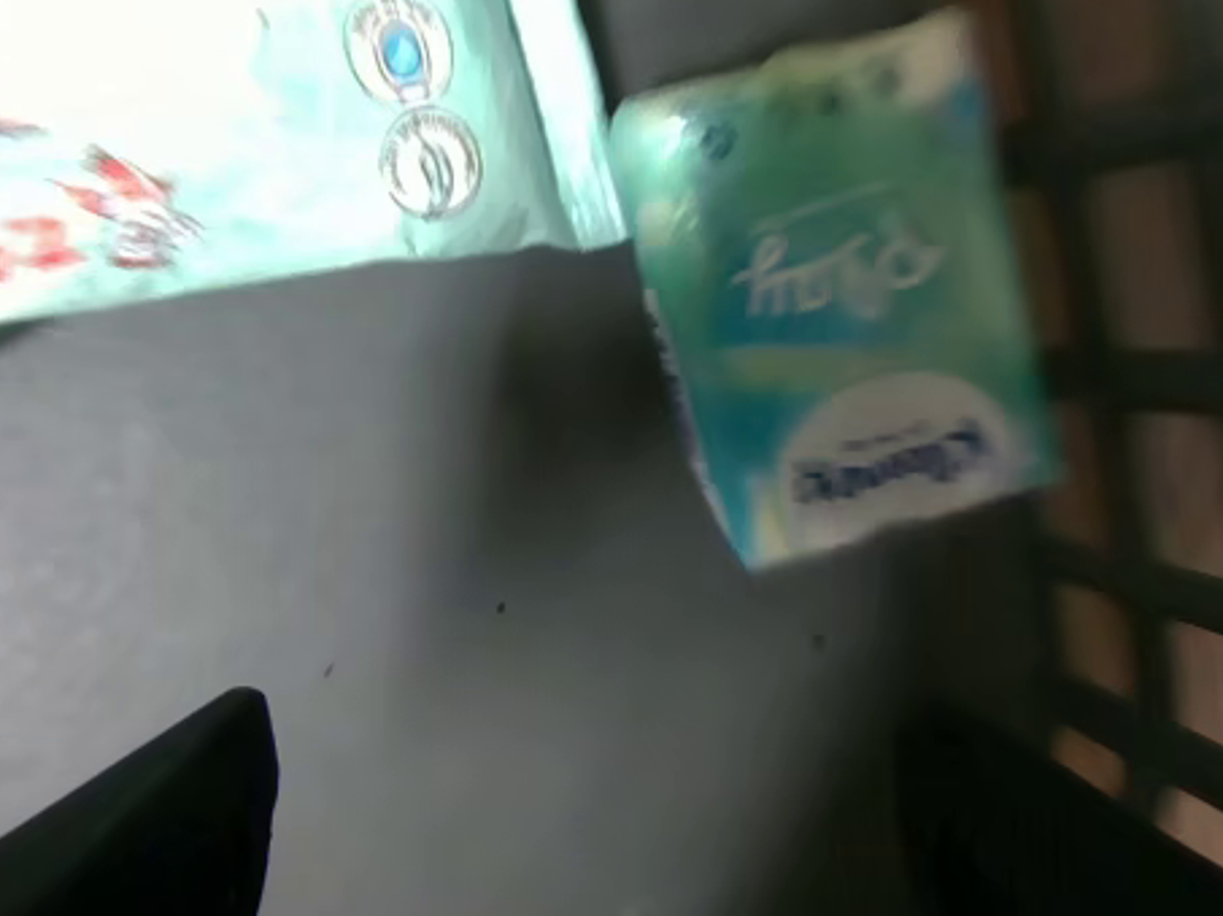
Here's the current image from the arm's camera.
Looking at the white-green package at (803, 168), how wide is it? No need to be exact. 2 inches
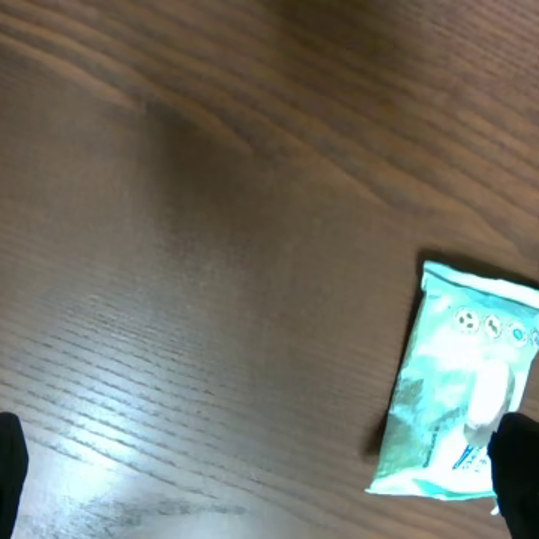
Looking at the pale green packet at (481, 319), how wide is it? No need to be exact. 2 inches
